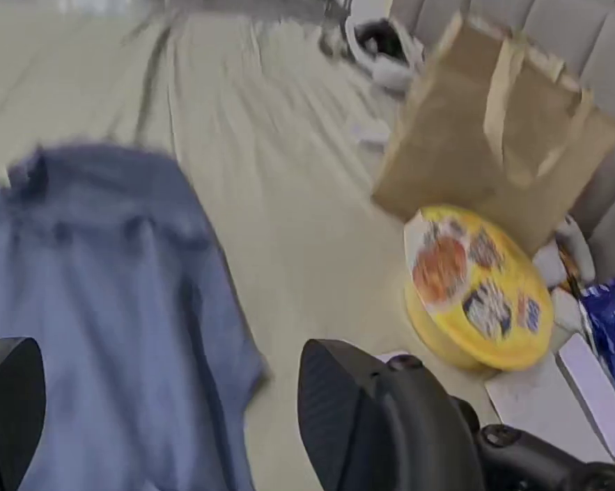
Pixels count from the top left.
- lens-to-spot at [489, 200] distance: 0.439 m
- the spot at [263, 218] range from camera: 0.426 m
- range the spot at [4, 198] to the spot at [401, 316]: 0.415 m
